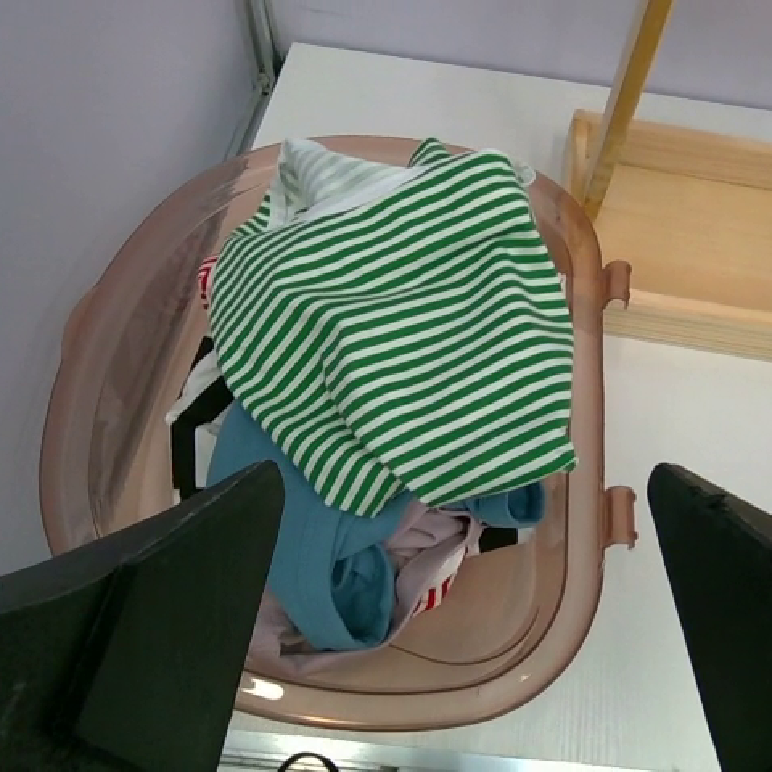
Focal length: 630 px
> How much distance separates the camera from the striped cloth at (390,322)? Roughly is fine.
34 centimeters
> How about the striped cloth at (390,322), does it exceed 10 centimeters across? Answer yes or no.
yes
> Distance of the blue garment at (333,574) from the lens? Roughly is fine.
37 centimeters
> What is the distance between the blue garment at (333,574) and the striped cloth at (390,322), measured point to point? Roughly is fine.
15 centimeters
